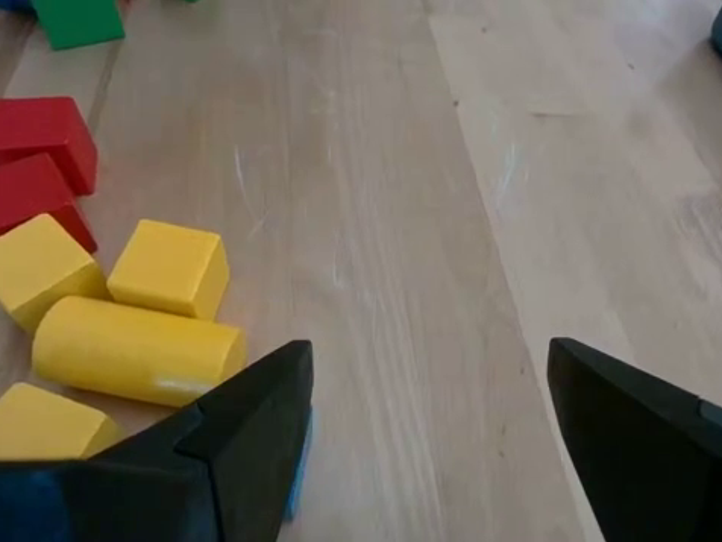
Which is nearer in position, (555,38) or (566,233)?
(566,233)

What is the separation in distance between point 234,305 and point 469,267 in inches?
4.00

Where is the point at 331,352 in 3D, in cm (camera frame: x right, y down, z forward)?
(-1.1, 3.2, 19.1)

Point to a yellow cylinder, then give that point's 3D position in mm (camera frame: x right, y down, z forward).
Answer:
(138, 351), at (-70, 26, 160)

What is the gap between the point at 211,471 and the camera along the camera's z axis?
0.204 feet

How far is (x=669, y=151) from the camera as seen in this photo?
27.6 centimetres

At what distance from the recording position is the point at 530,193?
9.76 inches

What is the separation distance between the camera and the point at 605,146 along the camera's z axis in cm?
27.4

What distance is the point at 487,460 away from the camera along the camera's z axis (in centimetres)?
17.3

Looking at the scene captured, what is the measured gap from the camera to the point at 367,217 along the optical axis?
0.754 ft

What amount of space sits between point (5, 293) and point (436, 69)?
0.811ft

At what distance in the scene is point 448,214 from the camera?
23.5 cm

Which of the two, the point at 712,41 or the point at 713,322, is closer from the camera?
the point at 713,322

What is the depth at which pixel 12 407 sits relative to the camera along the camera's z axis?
0.469ft

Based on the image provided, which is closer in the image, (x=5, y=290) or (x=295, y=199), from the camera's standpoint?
(x=5, y=290)

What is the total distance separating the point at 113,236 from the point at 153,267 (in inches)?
2.13

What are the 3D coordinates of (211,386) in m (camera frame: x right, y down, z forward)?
(-0.048, 0.037, 0.160)

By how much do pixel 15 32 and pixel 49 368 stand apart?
0.726ft
